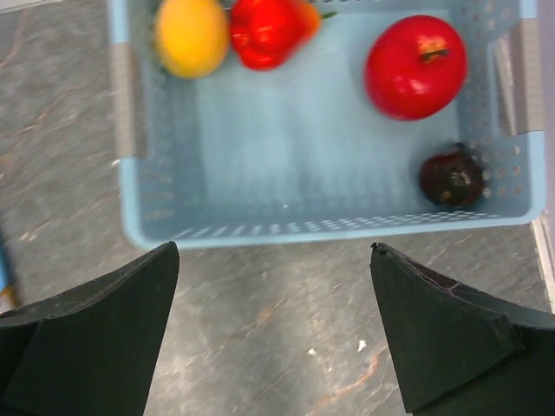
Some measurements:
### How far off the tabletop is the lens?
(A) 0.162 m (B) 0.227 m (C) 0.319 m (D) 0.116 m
C

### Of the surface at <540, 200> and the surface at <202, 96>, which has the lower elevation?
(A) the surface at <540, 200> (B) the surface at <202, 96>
B

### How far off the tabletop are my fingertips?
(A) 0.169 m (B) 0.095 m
A

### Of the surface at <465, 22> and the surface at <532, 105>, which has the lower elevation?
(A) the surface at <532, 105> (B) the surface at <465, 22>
B

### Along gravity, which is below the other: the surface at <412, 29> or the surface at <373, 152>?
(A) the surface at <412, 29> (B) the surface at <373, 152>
B

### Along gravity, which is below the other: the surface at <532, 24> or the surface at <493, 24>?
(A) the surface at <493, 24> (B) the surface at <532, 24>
A

